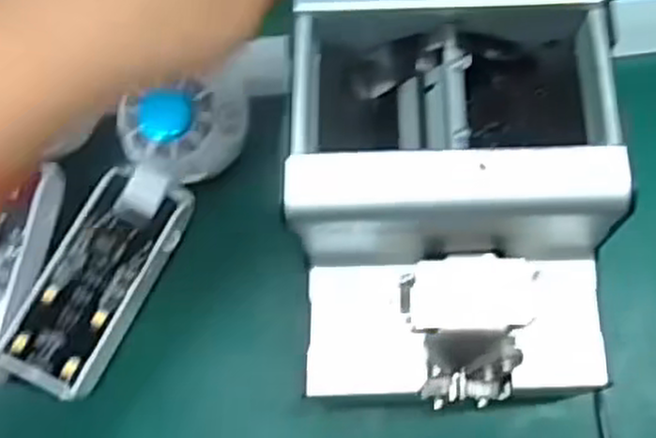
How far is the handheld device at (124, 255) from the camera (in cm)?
36.8
